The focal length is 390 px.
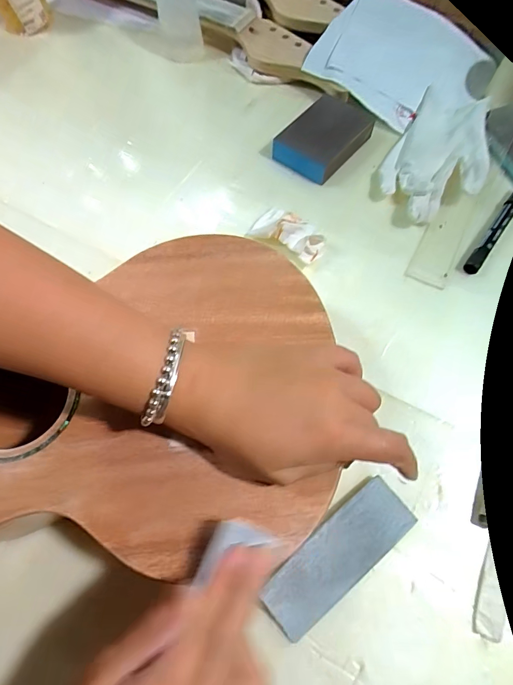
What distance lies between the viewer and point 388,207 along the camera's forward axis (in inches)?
16.16

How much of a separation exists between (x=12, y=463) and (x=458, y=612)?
312mm

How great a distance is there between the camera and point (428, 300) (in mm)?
371

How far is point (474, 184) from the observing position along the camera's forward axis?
40.0 cm

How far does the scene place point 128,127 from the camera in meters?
0.57

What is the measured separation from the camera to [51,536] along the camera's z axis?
0.29 m

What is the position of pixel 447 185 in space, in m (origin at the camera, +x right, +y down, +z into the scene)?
(0.198, -0.162, 0.407)

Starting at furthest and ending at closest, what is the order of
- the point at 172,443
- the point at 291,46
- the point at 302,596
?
the point at 291,46
the point at 302,596
the point at 172,443

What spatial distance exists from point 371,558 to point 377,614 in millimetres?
34

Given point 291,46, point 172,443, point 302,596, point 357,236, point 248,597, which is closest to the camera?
point 248,597

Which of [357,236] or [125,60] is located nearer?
[357,236]

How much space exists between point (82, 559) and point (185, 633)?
0.451 feet

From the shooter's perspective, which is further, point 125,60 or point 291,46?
point 125,60

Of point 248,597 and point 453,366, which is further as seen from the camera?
point 453,366

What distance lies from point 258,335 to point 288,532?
0.12 meters

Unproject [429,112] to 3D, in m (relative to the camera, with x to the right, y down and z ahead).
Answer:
(0.197, -0.260, 0.447)

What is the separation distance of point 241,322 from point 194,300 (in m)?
0.04

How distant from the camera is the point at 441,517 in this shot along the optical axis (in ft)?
0.96

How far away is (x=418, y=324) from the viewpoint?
36.4cm

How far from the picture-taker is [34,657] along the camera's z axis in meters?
0.27

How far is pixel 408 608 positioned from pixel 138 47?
71.5 cm

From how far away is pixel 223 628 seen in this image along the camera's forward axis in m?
0.20

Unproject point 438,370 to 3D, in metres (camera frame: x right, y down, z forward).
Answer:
(0.158, 0.024, 0.344)
